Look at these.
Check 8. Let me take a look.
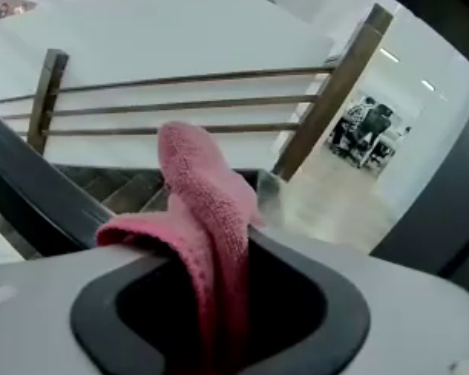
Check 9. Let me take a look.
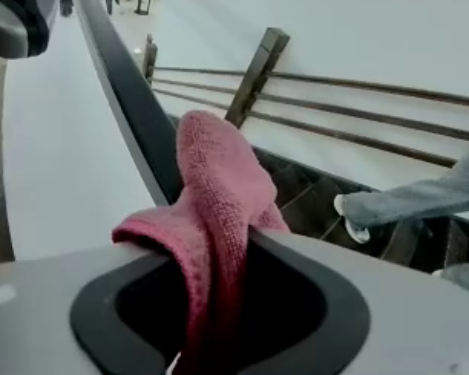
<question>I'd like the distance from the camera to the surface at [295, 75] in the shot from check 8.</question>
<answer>46.3 inches</answer>
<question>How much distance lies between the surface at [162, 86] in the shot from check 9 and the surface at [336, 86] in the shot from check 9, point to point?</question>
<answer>98.6 inches</answer>
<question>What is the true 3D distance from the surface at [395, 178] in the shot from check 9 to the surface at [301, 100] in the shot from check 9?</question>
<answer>30.8 inches</answer>
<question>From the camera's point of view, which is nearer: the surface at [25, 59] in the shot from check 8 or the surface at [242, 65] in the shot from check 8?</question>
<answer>the surface at [242, 65] in the shot from check 8</answer>
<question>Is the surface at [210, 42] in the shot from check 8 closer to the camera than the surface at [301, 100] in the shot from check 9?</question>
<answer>yes</answer>
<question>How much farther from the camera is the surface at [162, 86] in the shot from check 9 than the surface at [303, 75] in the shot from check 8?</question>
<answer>69.9 inches</answer>
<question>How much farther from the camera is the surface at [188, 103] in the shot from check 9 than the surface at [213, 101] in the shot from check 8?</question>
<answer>48.6 inches</answer>
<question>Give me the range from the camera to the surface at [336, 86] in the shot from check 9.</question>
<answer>48.4 inches</answer>
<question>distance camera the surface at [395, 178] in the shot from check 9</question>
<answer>46.3 inches</answer>
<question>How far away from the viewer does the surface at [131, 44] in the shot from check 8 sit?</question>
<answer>48.3 inches</answer>
